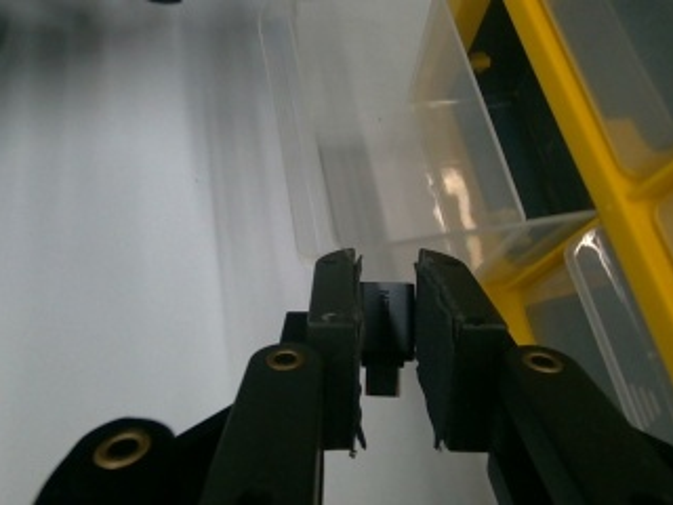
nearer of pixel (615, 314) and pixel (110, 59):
Pixel (615, 314).
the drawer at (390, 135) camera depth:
29 centimeters.
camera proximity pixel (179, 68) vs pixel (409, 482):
Pixel (409, 482).
